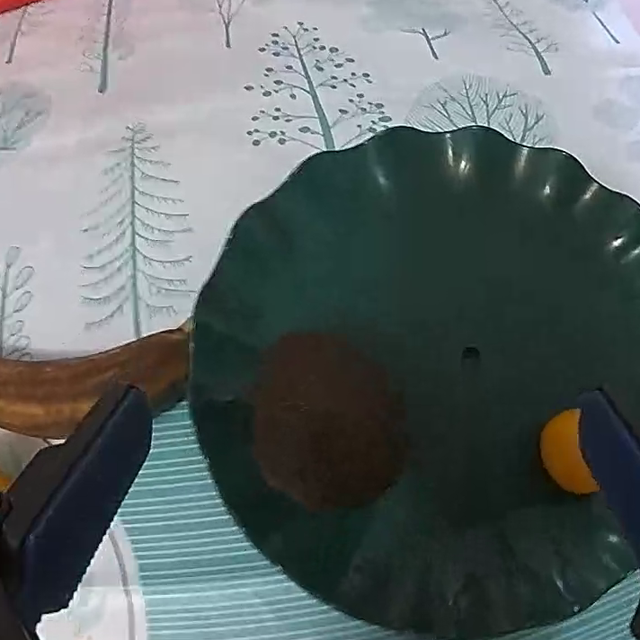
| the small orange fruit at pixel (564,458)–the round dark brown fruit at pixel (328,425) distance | 9.9 centimetres |
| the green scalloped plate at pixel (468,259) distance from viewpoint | 26.7 centimetres |
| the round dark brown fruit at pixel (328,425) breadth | 5.3 centimetres |
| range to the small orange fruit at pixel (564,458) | 20.1 centimetres |
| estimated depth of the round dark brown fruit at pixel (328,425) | 17.9 centimetres |
